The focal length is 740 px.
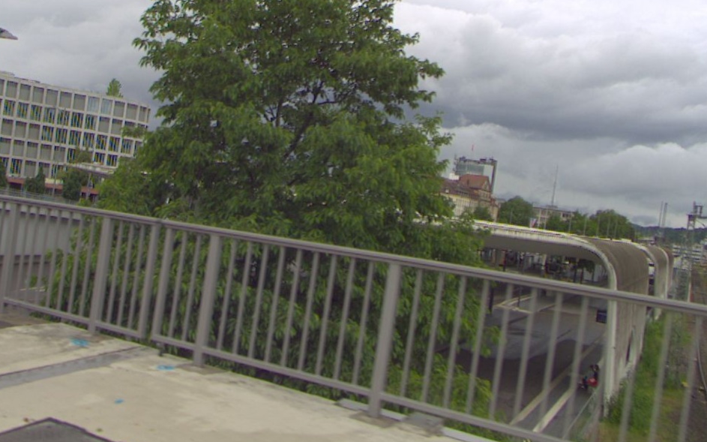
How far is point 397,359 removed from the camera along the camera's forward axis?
10770mm

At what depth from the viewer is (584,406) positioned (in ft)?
120

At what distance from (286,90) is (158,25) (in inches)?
78.2

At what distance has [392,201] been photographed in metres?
9.62

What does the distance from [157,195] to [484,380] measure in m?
30.5

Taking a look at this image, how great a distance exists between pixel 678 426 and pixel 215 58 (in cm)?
3532

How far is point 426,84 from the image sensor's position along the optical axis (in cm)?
1075

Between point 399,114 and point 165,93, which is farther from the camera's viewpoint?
point 399,114

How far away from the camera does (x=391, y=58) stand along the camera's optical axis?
10.0 meters

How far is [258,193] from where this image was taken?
1006 centimetres

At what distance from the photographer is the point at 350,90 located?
11.7 metres

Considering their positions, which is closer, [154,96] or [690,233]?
[154,96]

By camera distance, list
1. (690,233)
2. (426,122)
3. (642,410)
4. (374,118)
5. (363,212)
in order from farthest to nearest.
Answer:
(690,233), (642,410), (426,122), (374,118), (363,212)

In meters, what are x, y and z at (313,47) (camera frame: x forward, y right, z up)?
(10.56, -0.59, 2.39)

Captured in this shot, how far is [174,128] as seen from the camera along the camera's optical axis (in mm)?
10496

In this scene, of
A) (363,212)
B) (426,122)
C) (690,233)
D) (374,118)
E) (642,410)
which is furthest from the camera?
(690,233)

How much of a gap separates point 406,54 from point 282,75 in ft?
7.60

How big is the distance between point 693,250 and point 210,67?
144 ft

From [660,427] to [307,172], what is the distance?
3256cm

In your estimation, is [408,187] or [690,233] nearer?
[408,187]

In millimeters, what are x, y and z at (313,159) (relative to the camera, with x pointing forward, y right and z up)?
(10679, -585, 858)

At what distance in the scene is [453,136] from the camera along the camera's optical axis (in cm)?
1388

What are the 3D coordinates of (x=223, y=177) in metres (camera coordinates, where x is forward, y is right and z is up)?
(11.62, -2.06, 0.66)
